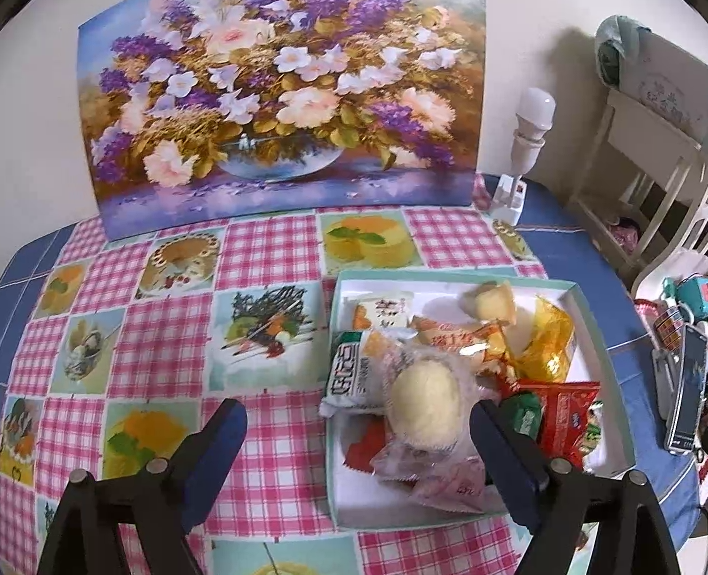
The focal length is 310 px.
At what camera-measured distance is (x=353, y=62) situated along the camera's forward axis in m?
0.316

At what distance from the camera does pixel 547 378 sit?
22.5 cm

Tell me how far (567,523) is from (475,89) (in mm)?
469

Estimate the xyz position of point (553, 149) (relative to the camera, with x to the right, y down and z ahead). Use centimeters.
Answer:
(40.5, -29.6, 48.9)

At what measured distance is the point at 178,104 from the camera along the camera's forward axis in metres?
0.308

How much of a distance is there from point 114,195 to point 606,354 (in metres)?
0.692

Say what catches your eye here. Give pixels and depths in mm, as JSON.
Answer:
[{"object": "tabletop", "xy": [168, 326], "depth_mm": 292}, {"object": "shallow white tray", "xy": [603, 356], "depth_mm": 251}, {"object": "yellow foil packet", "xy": [550, 336], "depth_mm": 245}, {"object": "flower painting", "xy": [278, 91], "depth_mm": 327}, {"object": "green sweet", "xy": [525, 413], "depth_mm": 192}, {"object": "red packet", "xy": [565, 416], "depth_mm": 181}]

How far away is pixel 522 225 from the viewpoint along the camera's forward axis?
0.433m

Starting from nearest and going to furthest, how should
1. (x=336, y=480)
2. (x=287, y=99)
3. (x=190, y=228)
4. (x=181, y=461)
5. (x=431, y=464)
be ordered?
(x=181, y=461) → (x=431, y=464) → (x=336, y=480) → (x=287, y=99) → (x=190, y=228)

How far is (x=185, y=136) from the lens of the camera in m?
0.336

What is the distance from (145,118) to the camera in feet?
1.001

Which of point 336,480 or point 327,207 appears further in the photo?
point 327,207

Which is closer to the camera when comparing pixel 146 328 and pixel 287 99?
pixel 146 328

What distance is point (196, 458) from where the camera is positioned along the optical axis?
0.068 meters

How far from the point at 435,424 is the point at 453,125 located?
1.274 feet

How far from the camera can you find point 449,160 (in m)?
0.404

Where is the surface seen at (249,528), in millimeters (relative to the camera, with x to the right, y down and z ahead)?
(-82, 182, 171)

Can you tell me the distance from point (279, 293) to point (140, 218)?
0.930ft
